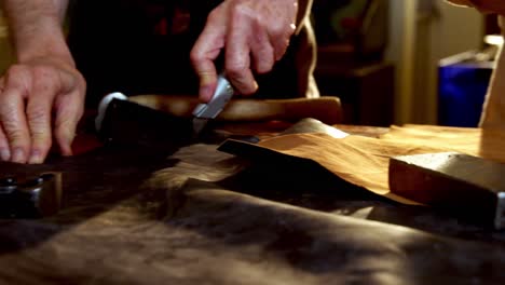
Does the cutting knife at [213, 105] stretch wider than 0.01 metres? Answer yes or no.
yes

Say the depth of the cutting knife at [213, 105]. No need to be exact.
140 centimetres

